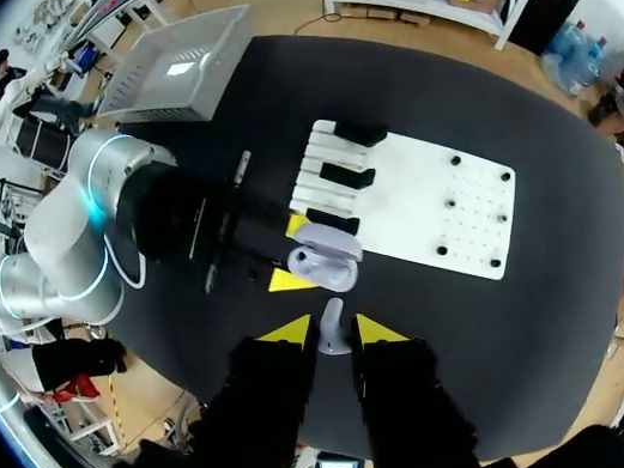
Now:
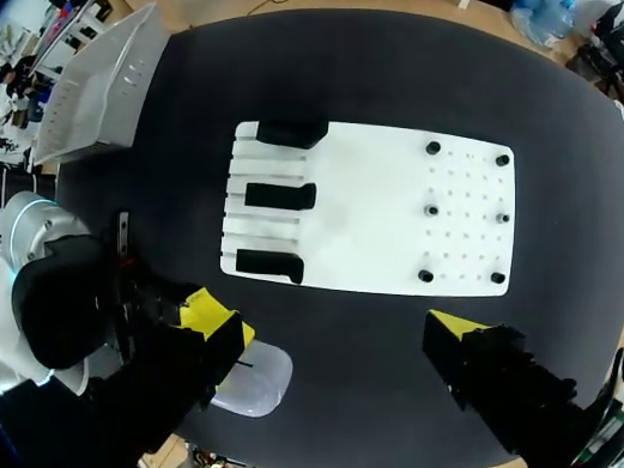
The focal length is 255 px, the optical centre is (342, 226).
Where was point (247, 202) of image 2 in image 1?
[321, 175]
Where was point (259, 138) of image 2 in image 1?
[335, 133]
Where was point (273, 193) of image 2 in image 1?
[341, 173]
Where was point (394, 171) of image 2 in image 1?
[427, 173]
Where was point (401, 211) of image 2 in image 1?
[428, 201]
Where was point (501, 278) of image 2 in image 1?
[498, 263]
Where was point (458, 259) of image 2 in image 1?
[466, 243]
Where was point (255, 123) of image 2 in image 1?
[332, 123]
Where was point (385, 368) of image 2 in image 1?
[401, 325]
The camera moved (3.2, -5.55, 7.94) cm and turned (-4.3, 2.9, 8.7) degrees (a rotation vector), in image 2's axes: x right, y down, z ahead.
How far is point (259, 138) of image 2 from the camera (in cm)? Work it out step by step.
In image 1: (335, 133)
Lens distortion: too large to triangulate
Estimated depth ≈ 21.0 cm
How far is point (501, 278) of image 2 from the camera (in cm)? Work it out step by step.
In image 1: (498, 263)
Lens distortion: too large to triangulate
Estimated depth ≈ 21.2 cm
